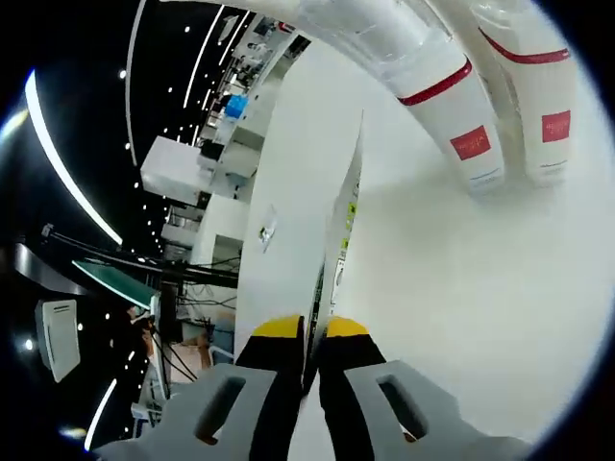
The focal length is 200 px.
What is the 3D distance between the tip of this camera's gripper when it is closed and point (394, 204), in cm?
9.0

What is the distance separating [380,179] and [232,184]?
448.0cm

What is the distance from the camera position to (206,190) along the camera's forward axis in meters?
4.071

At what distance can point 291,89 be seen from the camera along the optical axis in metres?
0.502

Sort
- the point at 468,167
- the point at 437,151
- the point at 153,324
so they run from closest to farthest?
1. the point at 468,167
2. the point at 437,151
3. the point at 153,324

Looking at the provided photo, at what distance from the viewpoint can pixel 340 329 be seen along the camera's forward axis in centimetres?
8.6

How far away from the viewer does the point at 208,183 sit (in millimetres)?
4087

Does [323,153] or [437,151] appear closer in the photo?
[437,151]

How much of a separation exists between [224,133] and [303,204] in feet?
10.973

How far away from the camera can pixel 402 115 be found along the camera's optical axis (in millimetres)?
149

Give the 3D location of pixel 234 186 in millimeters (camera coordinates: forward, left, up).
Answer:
(4276, 1652, 889)

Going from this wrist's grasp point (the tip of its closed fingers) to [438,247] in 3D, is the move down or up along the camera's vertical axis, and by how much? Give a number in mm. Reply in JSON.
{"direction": "up", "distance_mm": 43}

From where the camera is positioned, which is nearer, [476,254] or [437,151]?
[476,254]

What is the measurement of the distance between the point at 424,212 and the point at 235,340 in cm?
40.3

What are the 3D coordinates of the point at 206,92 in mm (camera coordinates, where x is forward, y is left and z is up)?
(4316, 2929, 3818)

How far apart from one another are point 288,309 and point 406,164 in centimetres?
19.4

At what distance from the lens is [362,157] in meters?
0.183

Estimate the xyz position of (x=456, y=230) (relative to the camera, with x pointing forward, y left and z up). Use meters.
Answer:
(0.097, -0.087, -0.002)

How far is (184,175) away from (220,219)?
9.820 feet

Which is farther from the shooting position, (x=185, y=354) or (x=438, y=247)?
(x=185, y=354)

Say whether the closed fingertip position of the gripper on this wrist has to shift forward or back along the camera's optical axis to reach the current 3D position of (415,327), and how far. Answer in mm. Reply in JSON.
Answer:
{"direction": "back", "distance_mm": 26}

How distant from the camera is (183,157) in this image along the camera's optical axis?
12.453 ft

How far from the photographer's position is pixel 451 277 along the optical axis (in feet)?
0.306

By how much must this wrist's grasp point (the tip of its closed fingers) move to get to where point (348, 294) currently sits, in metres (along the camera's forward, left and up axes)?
(0.030, -0.021, 0.000)

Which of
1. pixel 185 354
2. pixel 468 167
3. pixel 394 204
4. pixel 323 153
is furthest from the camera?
pixel 185 354

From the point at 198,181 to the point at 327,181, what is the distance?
15.033ft

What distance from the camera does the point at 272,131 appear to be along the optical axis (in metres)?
0.513
